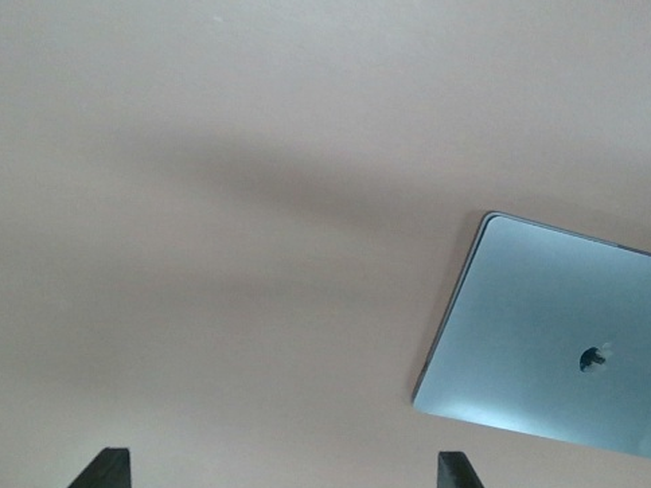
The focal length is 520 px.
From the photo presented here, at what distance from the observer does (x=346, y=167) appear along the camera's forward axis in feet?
1.42

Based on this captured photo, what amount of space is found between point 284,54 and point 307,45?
0.061ft

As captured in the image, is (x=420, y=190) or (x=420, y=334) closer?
(x=420, y=190)

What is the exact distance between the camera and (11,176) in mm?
421

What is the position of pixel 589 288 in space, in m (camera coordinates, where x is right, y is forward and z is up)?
(0.241, 0.474, -0.041)

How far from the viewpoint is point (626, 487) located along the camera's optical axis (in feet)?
1.85

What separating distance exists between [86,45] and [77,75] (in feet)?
0.08

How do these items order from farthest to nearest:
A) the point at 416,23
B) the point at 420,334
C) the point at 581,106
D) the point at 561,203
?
1. the point at 420,334
2. the point at 561,203
3. the point at 581,106
4. the point at 416,23

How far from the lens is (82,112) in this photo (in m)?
0.41

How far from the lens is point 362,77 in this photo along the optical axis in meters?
0.41

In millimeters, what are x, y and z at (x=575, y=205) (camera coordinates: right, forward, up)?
(215, 451, 33)

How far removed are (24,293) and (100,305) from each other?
0.217ft

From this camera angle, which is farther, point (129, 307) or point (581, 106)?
point (129, 307)

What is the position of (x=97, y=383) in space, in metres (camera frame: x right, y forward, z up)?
(-0.218, 0.489, -0.134)

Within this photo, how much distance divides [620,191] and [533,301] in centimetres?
12.0

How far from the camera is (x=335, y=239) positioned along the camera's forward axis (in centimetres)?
45.2

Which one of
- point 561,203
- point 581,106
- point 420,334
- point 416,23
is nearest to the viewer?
point 416,23

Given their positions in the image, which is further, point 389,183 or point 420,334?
point 420,334

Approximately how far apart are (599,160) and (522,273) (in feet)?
0.37

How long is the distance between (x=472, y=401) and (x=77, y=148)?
0.43m

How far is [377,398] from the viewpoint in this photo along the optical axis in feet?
1.67

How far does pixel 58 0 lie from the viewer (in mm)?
380

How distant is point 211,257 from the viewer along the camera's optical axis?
45.2 centimetres
